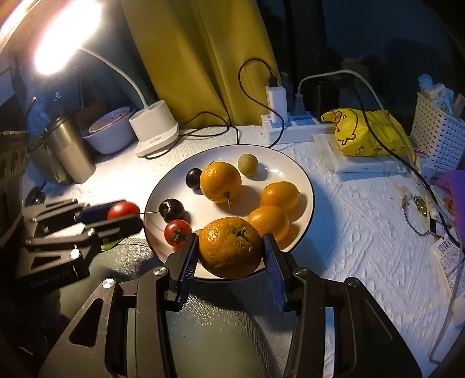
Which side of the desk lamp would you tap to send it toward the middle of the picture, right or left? left
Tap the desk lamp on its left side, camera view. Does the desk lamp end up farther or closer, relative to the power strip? closer
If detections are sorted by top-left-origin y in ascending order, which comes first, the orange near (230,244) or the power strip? the power strip
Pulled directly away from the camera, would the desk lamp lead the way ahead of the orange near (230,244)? yes
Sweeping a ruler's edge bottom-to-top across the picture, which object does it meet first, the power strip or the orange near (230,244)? the orange
